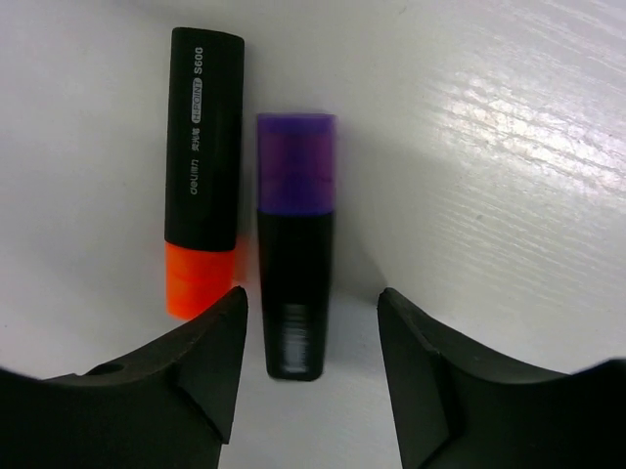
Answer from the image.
Should the camera swing right or left to bring the orange-capped highlighter seen at (202,176) toward the centre of the view?
[a] right
[b] left
[b] left
If the orange-capped highlighter seen at (202,176) were pushed a little toward the right edge of the frame, would it get farther from the centre?
[a] yes
[b] no
[b] no
